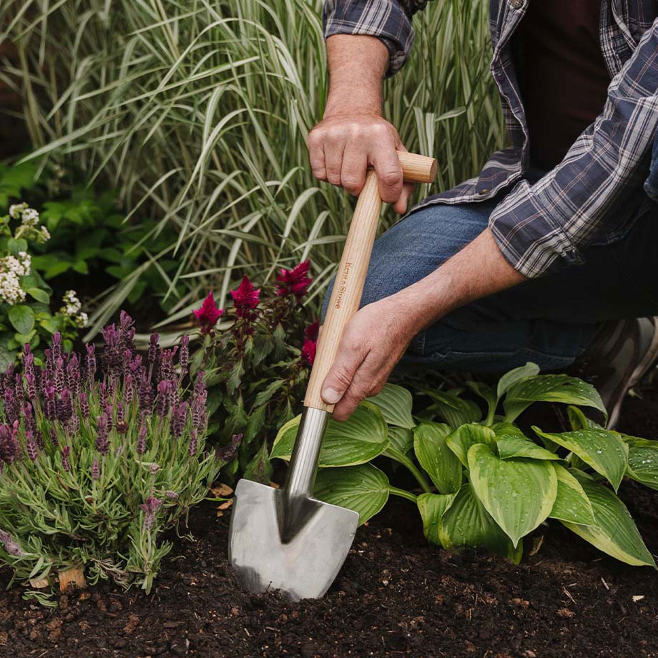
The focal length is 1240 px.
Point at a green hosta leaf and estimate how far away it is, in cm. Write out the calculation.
Location: (342, 438)
Edge pixels: (272, 447), (387, 432)
Size in pixels = sqrt((387 - 272)^2 + (447 - 432)^2) = 116 px
Actual size: about 12.8 cm
Distance from the camera = focal length * actual size / size in pixels = 1240 * 12.8 / 116 = 136.8 cm
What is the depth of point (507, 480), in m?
1.262
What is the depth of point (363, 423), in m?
1.387
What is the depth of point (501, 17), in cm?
145.7
